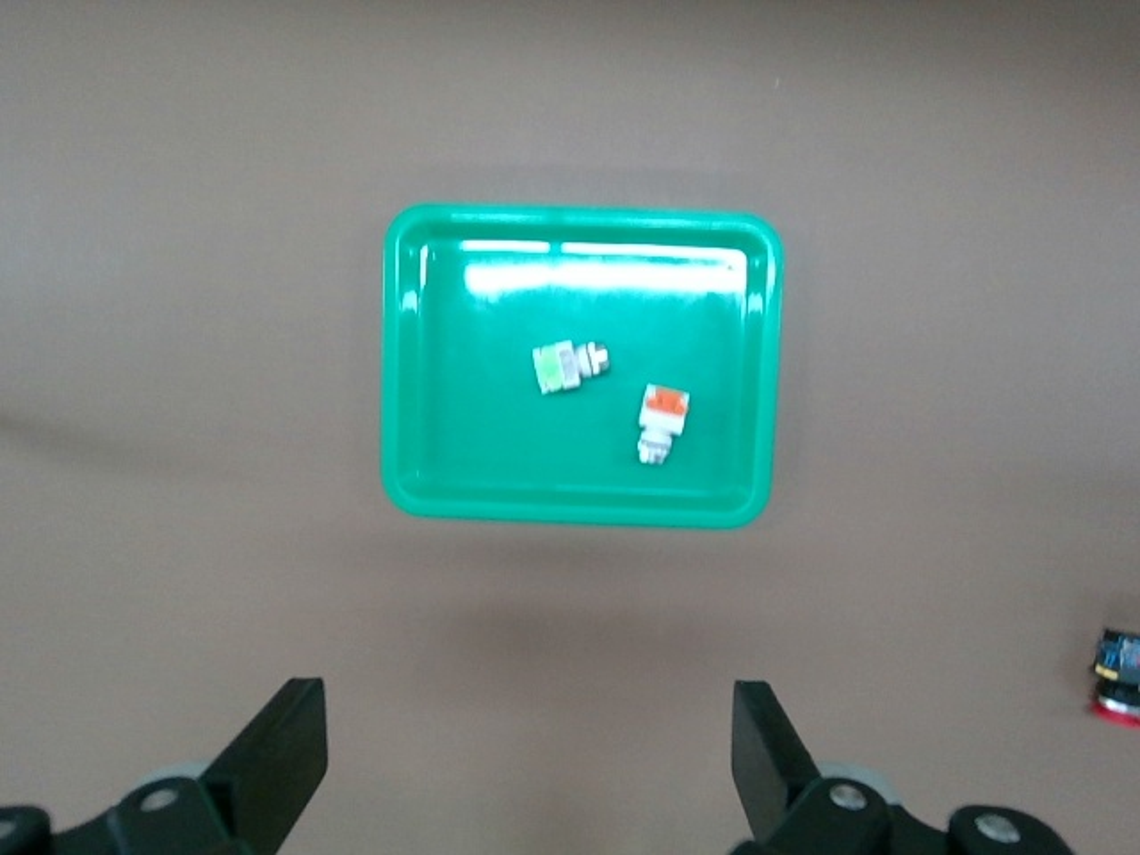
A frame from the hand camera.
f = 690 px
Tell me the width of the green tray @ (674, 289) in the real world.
32.7 cm

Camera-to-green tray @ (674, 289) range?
59.7 cm

